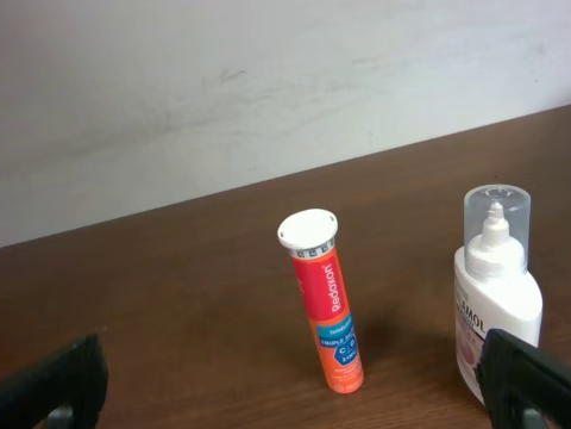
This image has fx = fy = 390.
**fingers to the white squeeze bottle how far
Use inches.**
5.8 in

